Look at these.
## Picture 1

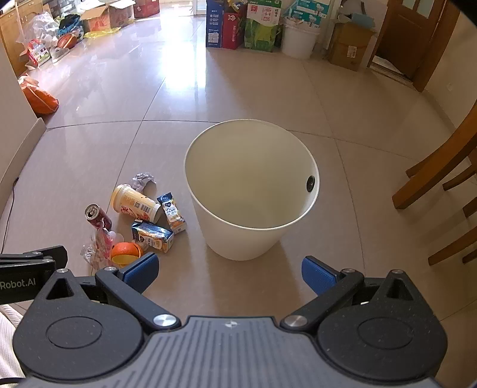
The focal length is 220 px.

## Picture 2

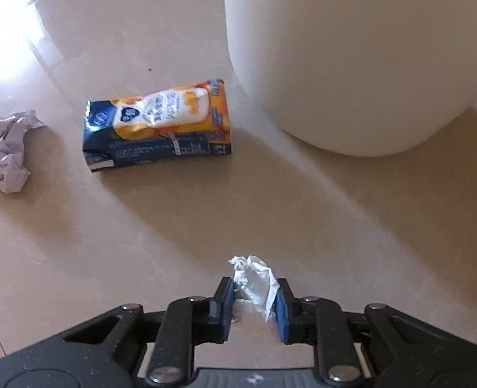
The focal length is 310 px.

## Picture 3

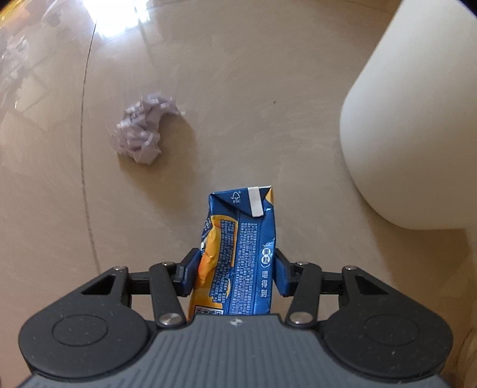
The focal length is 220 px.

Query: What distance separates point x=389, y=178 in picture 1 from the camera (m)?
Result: 0.773 meters
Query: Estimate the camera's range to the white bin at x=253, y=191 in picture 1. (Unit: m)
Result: 0.591 meters
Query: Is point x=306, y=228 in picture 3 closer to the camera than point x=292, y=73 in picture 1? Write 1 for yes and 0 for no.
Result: 1
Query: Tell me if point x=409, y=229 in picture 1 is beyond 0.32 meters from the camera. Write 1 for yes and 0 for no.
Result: 1
